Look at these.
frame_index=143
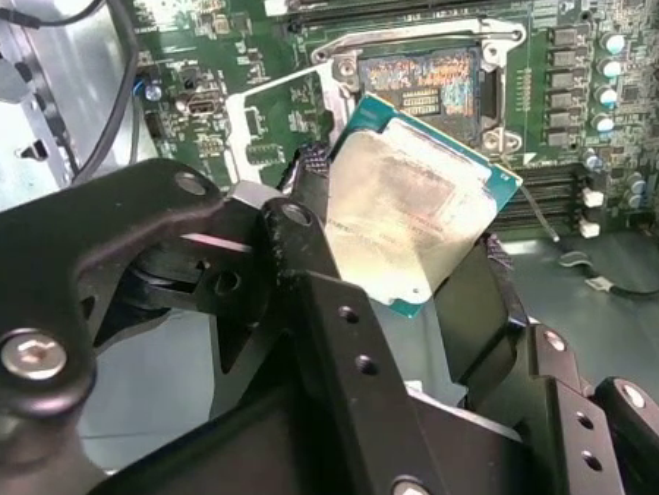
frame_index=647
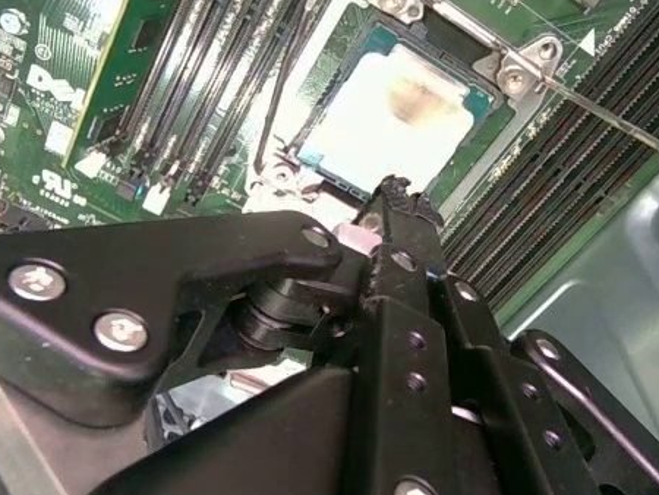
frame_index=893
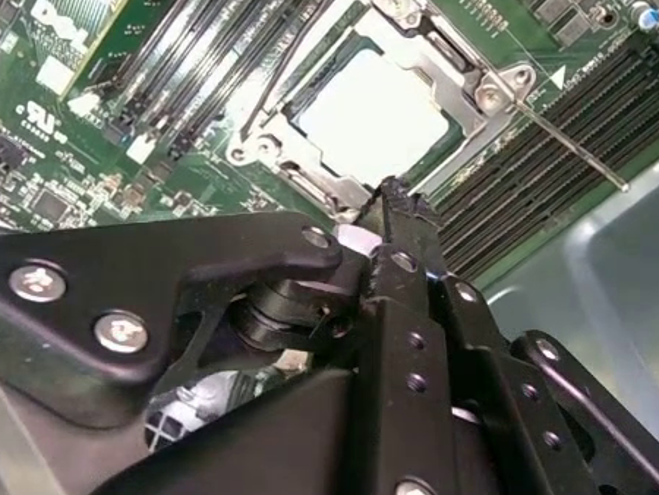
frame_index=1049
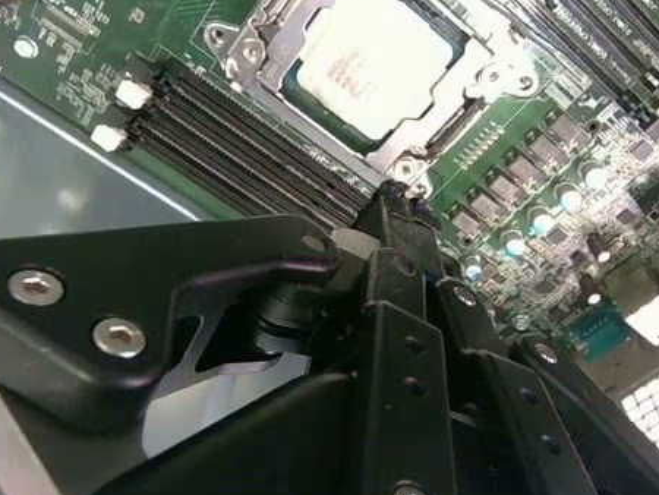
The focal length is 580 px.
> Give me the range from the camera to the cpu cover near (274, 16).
That's 0.193 meters.
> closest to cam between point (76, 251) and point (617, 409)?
Point (76, 251) is nearer.
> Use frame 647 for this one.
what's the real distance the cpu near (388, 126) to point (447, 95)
About 0.021 meters apart.
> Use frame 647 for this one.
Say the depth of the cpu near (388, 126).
Approximately 0.192 meters.
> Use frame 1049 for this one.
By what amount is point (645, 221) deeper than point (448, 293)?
It's 0.108 meters deeper.
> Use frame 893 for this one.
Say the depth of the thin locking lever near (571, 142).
0.213 meters.
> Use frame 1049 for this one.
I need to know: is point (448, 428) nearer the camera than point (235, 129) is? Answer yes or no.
Yes
